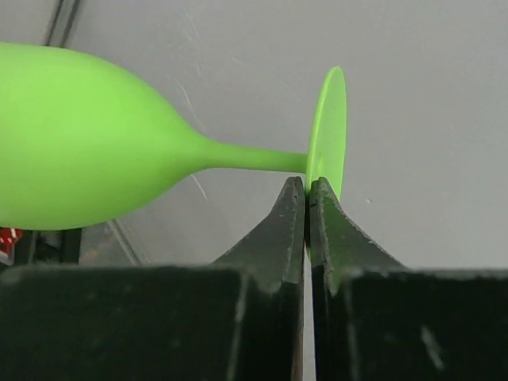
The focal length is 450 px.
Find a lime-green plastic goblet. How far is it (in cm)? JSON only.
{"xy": [34, 141], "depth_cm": 15.3}
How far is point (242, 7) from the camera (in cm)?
49.8
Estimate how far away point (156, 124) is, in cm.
17.1
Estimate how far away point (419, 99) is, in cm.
39.6
